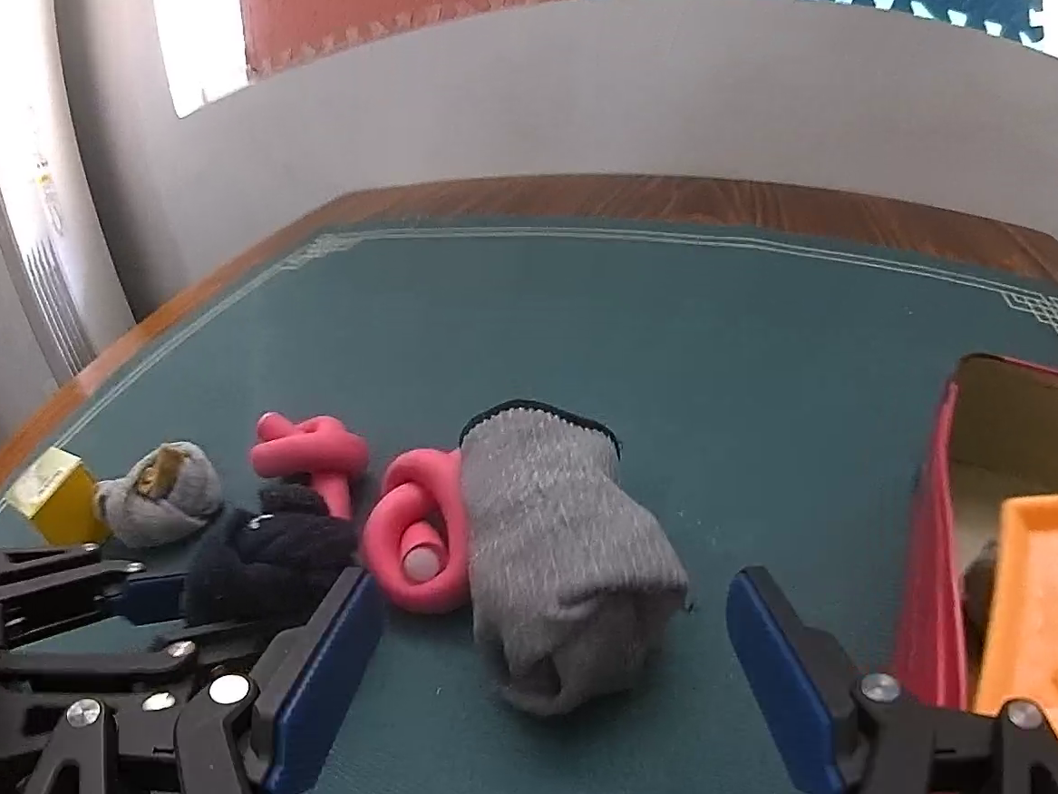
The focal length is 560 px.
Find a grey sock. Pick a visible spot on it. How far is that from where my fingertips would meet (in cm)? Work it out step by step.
Where the fingertips would meet: at (557, 582), depth ~ 12.9 cm
Grey sock: at (565, 553), depth ~ 13.4 cm
Ahead = object depth - fingertip depth = 13.4 - 12.9 = 0.5 cm
Right of the fingertips ~ 0.2 cm
Down from the fingertips ~ -0.6 cm
Total distance = sqrt(ahead**2 + right**2 + down**2) = sqrt(0.5**2 + 0.2**2 + (-0.6)**2) = 0.8 cm
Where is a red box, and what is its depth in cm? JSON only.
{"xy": [926, 579], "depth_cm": 12.7}
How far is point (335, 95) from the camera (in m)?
0.67
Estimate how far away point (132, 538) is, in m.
0.20
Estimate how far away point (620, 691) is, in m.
0.15
